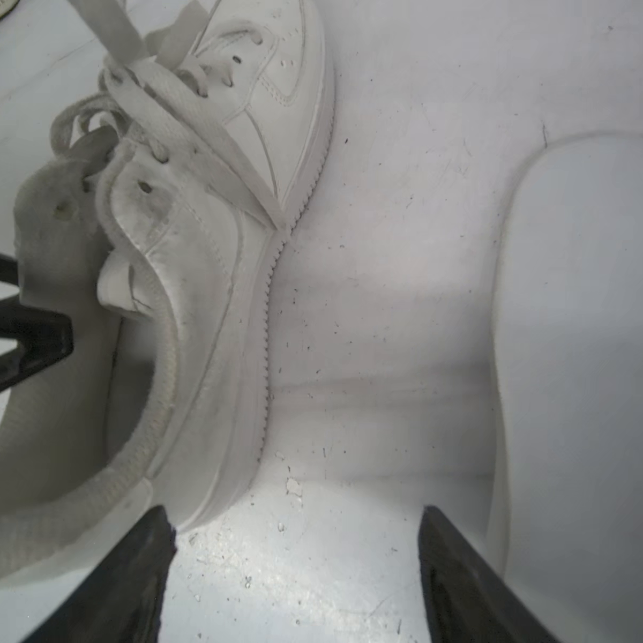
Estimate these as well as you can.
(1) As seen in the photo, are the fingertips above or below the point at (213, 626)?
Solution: above
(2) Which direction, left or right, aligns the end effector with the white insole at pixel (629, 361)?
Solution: right
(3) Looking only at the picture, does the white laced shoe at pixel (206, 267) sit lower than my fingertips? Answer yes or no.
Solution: no
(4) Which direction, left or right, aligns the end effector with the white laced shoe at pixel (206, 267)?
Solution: left
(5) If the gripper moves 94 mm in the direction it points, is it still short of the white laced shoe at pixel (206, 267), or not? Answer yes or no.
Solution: no
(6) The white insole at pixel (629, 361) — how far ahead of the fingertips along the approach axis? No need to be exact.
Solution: 6 cm
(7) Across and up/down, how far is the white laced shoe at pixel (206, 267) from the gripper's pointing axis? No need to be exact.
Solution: 3 cm left / 5 cm up
